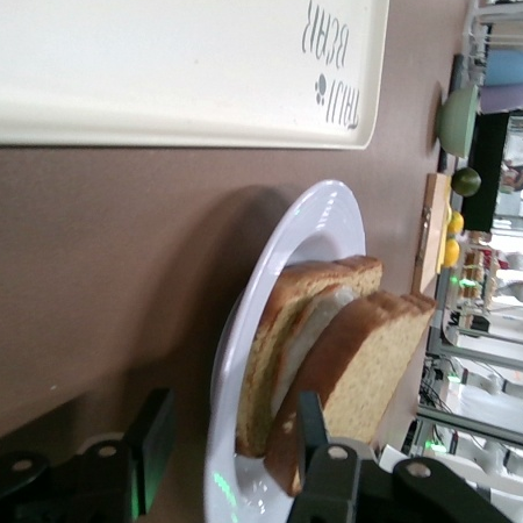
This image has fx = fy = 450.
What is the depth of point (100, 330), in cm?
15.3
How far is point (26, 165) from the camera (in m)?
0.12
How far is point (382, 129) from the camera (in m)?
0.47
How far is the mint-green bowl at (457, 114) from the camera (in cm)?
79.6
